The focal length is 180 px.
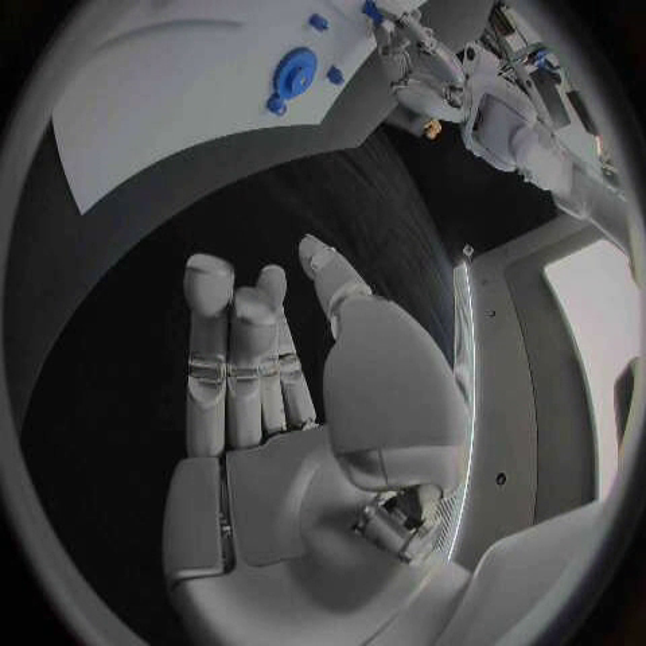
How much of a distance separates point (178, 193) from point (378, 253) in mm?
1114

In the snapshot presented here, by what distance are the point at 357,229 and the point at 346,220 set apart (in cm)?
8.8

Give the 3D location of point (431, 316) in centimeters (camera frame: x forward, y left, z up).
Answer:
(146.6, -102.5, 3.9)

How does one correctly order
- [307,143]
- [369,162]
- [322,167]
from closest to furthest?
[307,143]
[322,167]
[369,162]

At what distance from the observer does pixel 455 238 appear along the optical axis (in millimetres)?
2291

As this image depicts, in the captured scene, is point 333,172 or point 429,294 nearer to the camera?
point 333,172

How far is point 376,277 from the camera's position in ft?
3.403

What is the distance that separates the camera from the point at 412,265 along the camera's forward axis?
1.393 metres

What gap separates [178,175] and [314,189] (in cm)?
82.7

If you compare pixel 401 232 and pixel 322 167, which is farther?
pixel 401 232

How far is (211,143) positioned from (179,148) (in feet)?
0.161

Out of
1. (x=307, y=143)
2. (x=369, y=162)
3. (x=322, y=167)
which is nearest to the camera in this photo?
(x=307, y=143)

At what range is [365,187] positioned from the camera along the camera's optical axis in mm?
1168

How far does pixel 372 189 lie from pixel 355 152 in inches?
11.54

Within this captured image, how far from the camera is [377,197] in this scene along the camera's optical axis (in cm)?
124.7

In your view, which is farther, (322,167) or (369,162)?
(369,162)

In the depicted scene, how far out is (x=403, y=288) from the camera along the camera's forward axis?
121.8 centimetres

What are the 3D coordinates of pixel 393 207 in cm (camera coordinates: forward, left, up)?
(138.9, -65.6, 79.9)

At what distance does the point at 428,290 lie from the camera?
1.529m

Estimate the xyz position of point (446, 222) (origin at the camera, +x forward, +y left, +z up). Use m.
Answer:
(2.249, -1.981, 1.237)

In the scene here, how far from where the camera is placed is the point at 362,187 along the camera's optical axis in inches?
45.14

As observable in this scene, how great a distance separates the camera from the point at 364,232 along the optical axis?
1.048 metres

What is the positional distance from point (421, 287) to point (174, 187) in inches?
66.20
